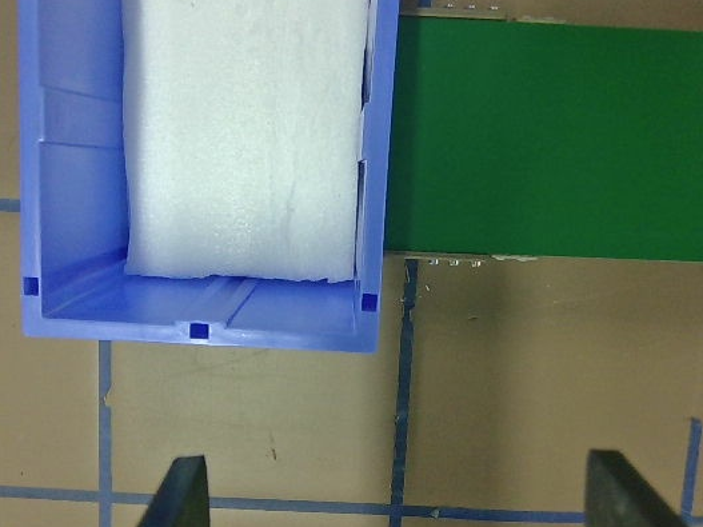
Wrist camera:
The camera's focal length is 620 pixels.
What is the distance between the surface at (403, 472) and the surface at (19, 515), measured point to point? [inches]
12.7 in
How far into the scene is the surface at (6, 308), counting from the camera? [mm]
487 mm
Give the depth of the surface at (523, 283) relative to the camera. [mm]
488 mm
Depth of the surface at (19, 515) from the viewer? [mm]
516 mm
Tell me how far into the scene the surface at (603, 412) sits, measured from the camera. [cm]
50.6 cm
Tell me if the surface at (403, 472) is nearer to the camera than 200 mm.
No
